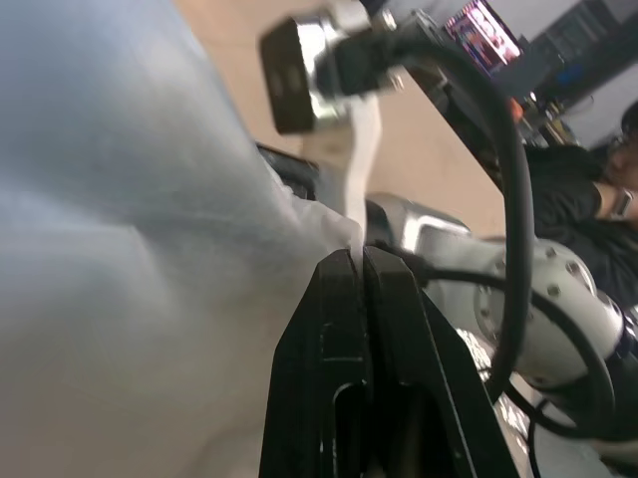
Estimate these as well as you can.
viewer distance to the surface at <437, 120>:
0.76 meters
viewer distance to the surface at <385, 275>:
0.08 meters
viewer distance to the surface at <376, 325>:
0.07 meters
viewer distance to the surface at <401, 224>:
0.16 meters
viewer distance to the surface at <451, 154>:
0.64 meters
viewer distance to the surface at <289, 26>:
0.12 meters
